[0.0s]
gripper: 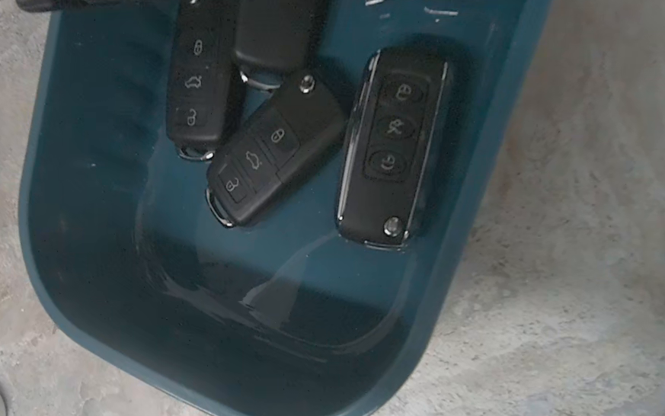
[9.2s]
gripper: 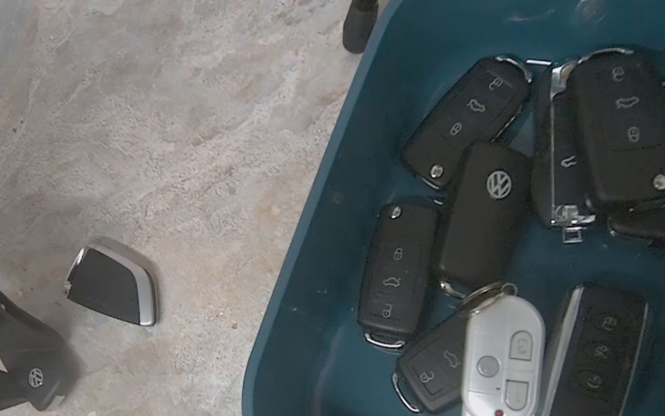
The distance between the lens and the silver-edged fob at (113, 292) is thirty-two centimetres.
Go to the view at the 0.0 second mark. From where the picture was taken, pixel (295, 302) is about twenty-three centimetres away.
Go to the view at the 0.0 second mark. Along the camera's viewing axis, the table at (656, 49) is twenty centimetres out.
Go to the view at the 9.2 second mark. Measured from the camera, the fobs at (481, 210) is twenty-six centimetres away.
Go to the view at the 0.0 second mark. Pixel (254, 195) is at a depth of twenty-two centimetres.
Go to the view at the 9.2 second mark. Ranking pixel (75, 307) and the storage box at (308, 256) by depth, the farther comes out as pixel (75, 307).
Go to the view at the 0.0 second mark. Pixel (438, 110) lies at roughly twenty centimetres from the camera.
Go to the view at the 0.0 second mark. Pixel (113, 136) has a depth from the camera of twenty-three centimetres.
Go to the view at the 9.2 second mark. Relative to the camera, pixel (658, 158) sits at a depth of twenty-three centimetres.
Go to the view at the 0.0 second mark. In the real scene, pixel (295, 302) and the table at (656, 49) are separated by fifteen centimetres, point to point.
